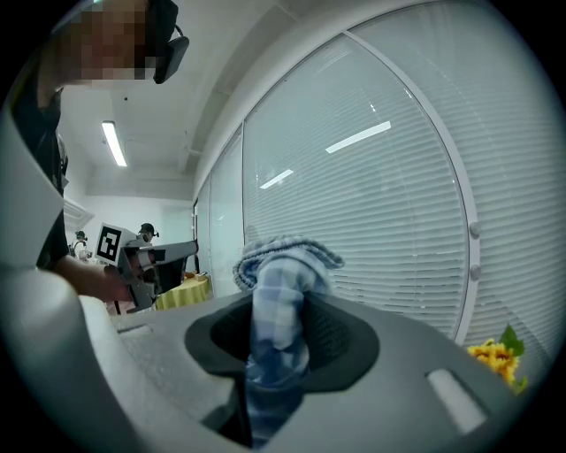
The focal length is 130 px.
Operator: Work out how far the point at x=237, y=193 is from the camera's viewpoint. (Unit: millimetres) No need to be exact.
Robot: 1086 millimeters
Operator: Say which is more distant from the camera: the point at x=215, y=234 or the point at x=288, y=125.
Robot: the point at x=215, y=234
Operator: What's the depth to the point at x=370, y=133? (Unit: millimetres) No need to be exact.
Robot: 373 millimeters
Operator: From this vantage point, how far off is the point at x=230, y=137? (Unit: millimetres) No need to be exact.
Robot: 1295 millimeters
